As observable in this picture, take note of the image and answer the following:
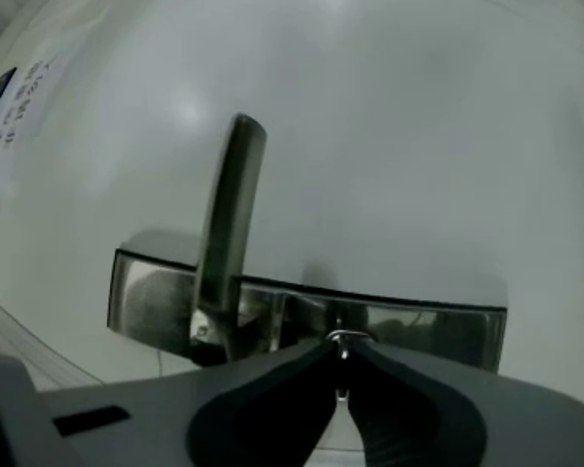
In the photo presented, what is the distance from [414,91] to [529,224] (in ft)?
0.528

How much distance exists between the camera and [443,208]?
15.9 centimetres

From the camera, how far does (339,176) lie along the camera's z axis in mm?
177

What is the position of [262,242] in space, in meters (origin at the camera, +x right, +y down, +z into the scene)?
(-0.022, 0.007, 0.178)

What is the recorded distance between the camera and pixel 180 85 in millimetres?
223

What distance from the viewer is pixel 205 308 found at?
0.363 ft

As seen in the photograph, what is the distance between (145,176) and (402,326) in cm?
24.9

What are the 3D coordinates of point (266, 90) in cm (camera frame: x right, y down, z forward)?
(-2.7, -13.0, 20.3)

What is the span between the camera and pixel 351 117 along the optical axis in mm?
184

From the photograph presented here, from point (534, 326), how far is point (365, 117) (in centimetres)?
23.5

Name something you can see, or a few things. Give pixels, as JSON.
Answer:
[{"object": "small metal key", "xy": [342, 340]}]

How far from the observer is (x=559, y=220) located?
0.438 feet

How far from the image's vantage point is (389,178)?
0.170 m

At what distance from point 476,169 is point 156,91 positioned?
0.325m

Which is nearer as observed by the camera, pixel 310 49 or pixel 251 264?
pixel 251 264

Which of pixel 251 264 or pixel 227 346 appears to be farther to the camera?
pixel 251 264

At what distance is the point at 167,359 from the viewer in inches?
7.06
